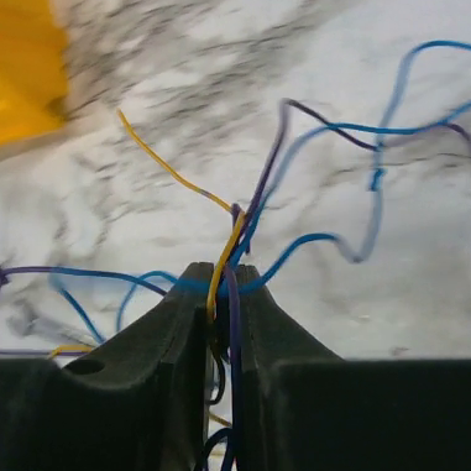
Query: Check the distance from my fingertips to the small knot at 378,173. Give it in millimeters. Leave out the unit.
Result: 114
